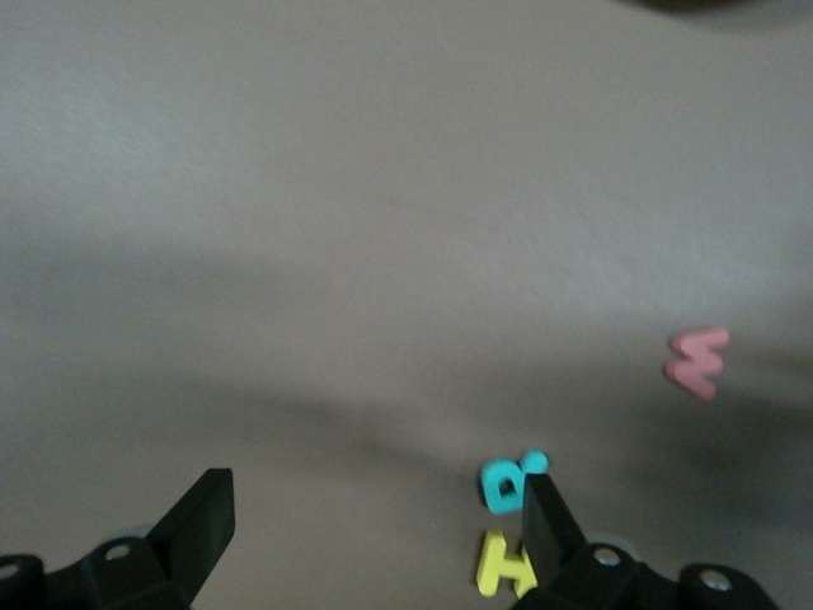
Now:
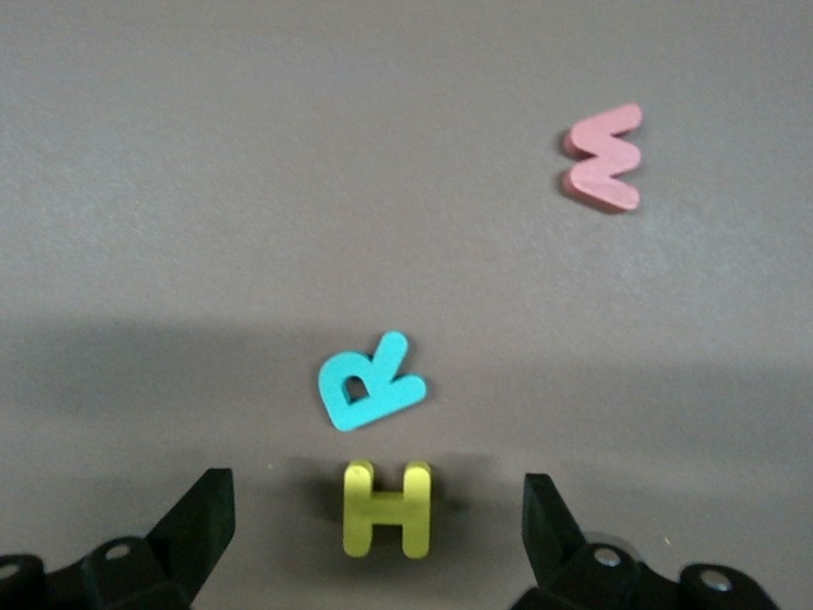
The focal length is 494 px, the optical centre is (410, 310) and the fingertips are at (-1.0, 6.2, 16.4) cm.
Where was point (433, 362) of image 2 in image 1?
[560, 471]
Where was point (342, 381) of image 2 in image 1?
[499, 480]
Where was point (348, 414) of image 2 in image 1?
[500, 504]
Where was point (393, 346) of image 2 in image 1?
[534, 459]
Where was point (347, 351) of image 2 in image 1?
[502, 457]
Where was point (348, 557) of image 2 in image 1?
[481, 596]
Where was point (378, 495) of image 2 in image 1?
[508, 556]
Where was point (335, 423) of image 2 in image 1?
[491, 509]
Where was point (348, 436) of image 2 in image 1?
[498, 518]
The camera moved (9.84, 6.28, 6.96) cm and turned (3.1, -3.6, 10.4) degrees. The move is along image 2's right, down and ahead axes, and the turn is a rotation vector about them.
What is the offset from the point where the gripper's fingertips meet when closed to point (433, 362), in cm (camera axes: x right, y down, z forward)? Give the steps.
Same point in image 1: (560, 471)
Lens distortion: small
Without the rotation = (560, 471) rotated by (-3.1, 3.6, -10.4) degrees = (628, 471)
Parallax in x = 628 - 433 = 195 px
Pixels from centre = 628 - 410 = 218 px
Depth = (focal length * move right - pixels from centre * move ahead) / parallax = (494 * 9.84 - 218 * 6.96) / 195 = (4860.96 - 1517.28) / 195 = 3343.68 / 195 = 17.1 cm
Right of the camera = (x - centre x) * depth / focal length = (433 - 410) * 17.1 / 494 = 0.8 cm
Down from the camera = (y - centre y) * depth / focal length = (362 - 310) * 17.1 / 494 = 1.8 cm
From the fingertips = (right, down, depth) - fingertips = (0.8, 1.8, 17.1) - (-1.0, 6.2, 16.4) = (1.8, -4.4, 0.7) cm
Between the fingers? no
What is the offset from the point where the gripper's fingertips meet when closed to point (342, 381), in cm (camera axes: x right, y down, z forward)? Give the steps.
Same point in image 1: (499, 480)
Lens distortion: small
Without the rotation = (499, 480) rotated by (-3.1, 3.6, -10.4) degrees = (566, 491)
Parallax in x = 566 - 342 = 224 px
Pixels from centre = 566 - 410 = 156 px
Depth = (focal length * move right - pixels from centre * move ahead) / parallax = (494 * 9.84 - 156 * 6.96) / 224 = (4860.96 - 1085.76) / 224 = 3775.2 / 224 = 16.9 cm
Right of the camera = (x - centre x) * depth / focal length = (342 - 410) * 16.9 / 494 = -2.3 cm
Down from the camera = (y - centre y) * depth / focal length = (381 - 310) * 16.9 / 494 = 2.4 cm
From the fingertips = (right, down, depth) - fingertips = (-2.3, 2.4, 16.9) - (-1.0, 6.2, 16.4) = (-1.3, -3.8, 0.5) cm
Between the fingers? no
